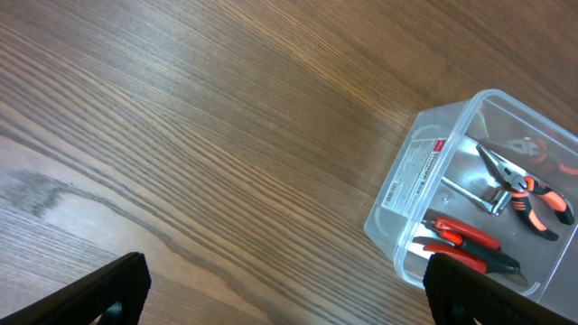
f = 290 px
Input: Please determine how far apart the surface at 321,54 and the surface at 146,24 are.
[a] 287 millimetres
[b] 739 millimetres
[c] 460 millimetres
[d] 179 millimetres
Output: d
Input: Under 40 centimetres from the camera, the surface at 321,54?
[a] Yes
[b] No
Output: a
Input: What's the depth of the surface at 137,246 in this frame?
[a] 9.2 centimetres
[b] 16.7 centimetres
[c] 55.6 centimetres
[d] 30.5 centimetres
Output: d
